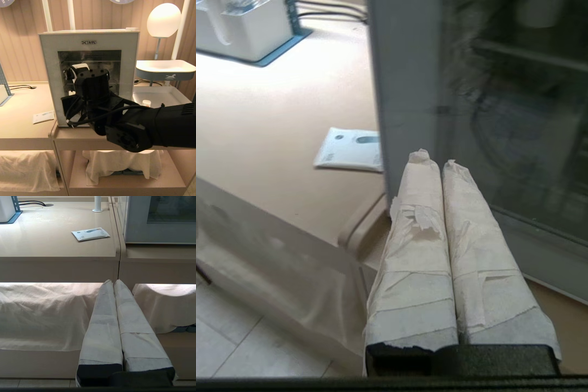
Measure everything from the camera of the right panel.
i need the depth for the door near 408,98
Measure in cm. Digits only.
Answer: 30.8
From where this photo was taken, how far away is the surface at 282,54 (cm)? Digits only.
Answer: 85.3
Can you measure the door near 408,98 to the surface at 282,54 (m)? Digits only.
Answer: 0.660
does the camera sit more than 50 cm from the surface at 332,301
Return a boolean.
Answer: True
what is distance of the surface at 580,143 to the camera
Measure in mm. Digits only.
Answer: 251
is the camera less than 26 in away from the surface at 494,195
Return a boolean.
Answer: True
